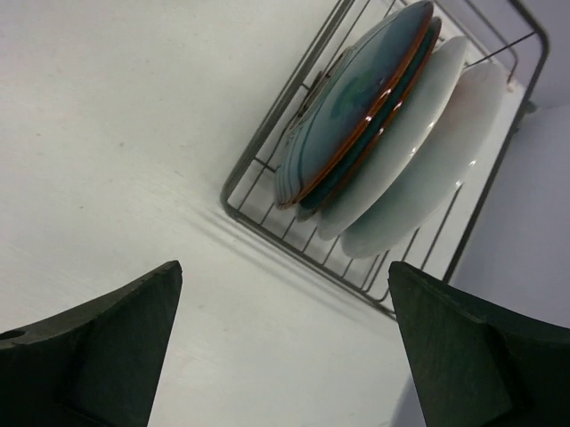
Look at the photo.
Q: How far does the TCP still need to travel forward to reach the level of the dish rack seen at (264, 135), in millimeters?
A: Close to 265 mm.
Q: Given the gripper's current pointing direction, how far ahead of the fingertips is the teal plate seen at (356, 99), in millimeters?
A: Roughly 130 mm ahead of the tips.
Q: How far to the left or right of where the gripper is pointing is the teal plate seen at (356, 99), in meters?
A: Around 0.048 m right.
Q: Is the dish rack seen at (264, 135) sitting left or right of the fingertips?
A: For the dish rack seen at (264, 135), it's left.
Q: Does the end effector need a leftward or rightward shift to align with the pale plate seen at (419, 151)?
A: The pale plate seen at (419, 151)? right.
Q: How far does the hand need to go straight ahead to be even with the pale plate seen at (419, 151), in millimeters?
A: 115 mm forward.
